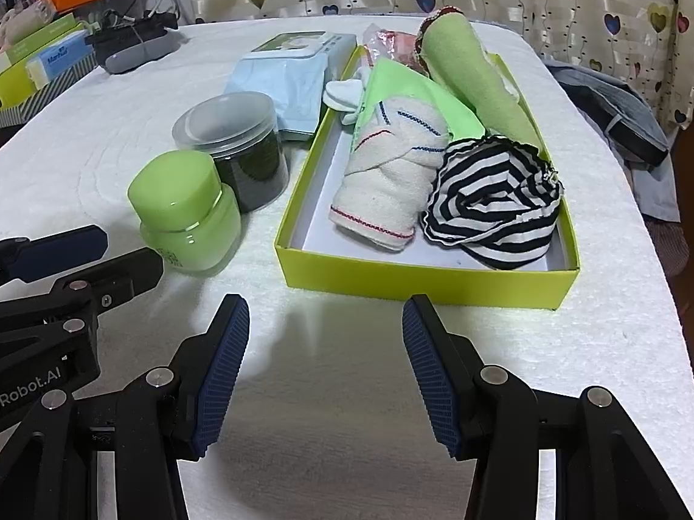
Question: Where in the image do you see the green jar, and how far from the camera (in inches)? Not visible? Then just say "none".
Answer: (188, 209), 7.1 inches

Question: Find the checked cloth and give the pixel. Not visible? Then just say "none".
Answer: none

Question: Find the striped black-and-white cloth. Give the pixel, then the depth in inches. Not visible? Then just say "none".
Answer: (495, 202), 7.0 inches

